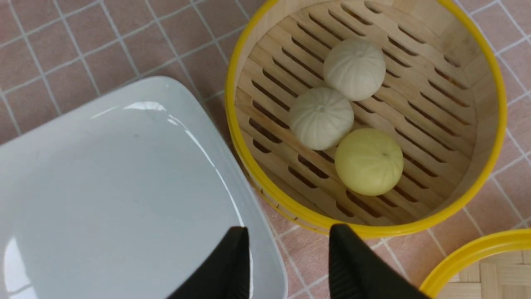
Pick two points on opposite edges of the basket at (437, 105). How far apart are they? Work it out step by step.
Actual size ~ 21.9 cm
Edges: (227, 119), (505, 119)
Size in the image = 505 - 227 = 278 px
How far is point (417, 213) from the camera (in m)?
0.312
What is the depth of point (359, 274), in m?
0.086
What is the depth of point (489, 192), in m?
0.349
